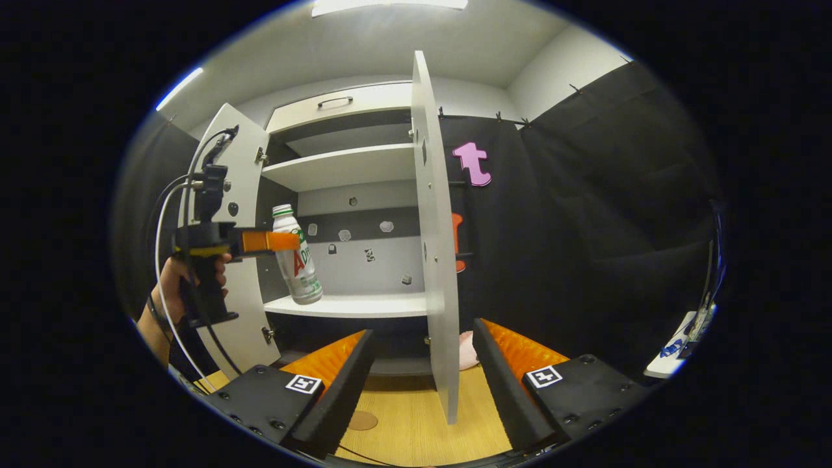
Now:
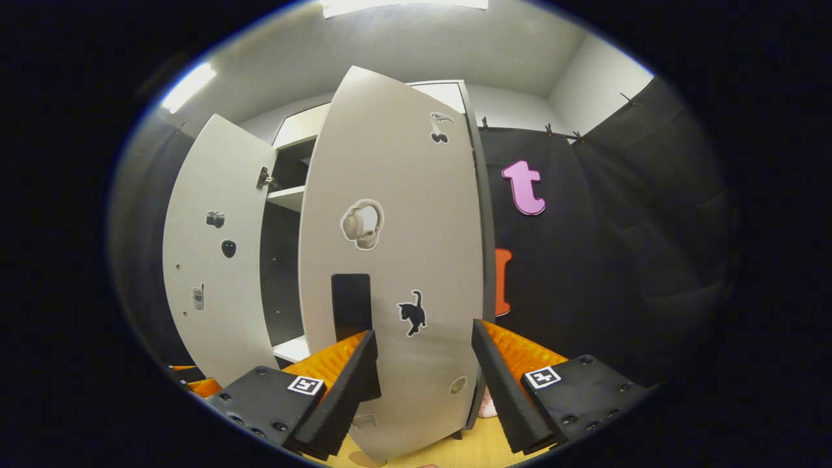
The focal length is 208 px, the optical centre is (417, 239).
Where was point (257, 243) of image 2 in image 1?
[254, 206]
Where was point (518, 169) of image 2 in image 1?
[467, 149]
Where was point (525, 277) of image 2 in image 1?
[476, 238]
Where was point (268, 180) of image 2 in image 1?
[263, 157]
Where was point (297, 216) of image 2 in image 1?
[286, 190]
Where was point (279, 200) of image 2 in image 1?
[269, 174]
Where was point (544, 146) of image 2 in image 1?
[493, 130]
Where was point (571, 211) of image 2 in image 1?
[515, 183]
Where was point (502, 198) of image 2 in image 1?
[453, 173]
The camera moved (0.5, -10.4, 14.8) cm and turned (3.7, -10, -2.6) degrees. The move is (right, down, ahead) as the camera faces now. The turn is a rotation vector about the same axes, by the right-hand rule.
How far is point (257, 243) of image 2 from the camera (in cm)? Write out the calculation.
Match in image 1: (254, 206)
Lens distortion: too large to triangulate
Depth by eye ≈ 40.2 cm
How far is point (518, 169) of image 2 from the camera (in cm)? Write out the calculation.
Match in image 1: (467, 149)
Lens distortion: too large to triangulate
Depth by eye ≈ 81.3 cm
